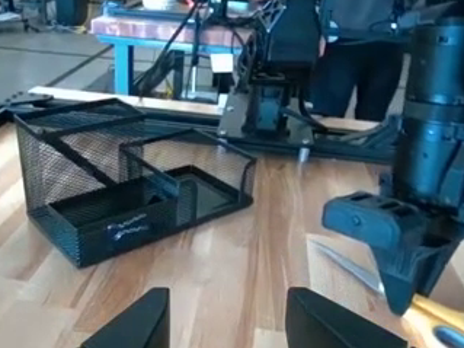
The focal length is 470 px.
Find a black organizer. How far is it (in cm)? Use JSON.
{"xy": [127, 187], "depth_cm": 45.6}
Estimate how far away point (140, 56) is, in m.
1.77
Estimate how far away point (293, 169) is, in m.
0.59
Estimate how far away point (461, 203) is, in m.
0.29
